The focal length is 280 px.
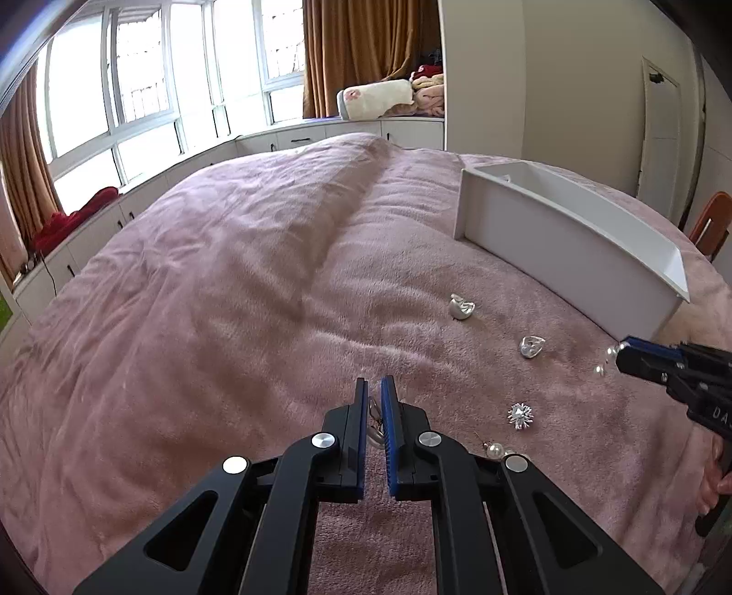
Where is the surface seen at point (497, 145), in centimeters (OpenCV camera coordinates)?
(62.4, -82.4, 107.5)

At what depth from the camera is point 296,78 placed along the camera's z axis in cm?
166.3

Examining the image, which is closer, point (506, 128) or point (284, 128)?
point (506, 128)

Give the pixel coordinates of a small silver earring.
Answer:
[374, 424]

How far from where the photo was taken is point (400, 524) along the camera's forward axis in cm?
12.9

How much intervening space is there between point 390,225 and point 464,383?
0.723 feet

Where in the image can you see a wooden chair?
[708, 223]

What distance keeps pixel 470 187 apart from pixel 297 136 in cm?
171.9

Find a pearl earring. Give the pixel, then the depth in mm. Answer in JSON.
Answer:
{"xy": [495, 450], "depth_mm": 161}

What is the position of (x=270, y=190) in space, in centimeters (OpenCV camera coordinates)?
(-16.7, -21.3, 42.4)

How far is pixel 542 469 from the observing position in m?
0.149

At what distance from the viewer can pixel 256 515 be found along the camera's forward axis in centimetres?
6.1

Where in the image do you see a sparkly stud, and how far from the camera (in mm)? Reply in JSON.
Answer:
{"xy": [519, 414], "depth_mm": 179}

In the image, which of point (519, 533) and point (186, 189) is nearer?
point (519, 533)

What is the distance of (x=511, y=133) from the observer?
101.2cm

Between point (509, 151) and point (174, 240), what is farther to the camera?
point (509, 151)

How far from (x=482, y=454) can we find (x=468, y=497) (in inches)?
4.99

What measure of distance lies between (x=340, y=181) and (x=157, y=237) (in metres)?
0.426

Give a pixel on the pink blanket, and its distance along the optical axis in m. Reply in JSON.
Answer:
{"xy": [229, 297], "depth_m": 0.238}

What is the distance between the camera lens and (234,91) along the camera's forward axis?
5.912 ft

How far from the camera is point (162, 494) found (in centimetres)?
12.1

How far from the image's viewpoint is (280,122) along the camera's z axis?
197.3cm
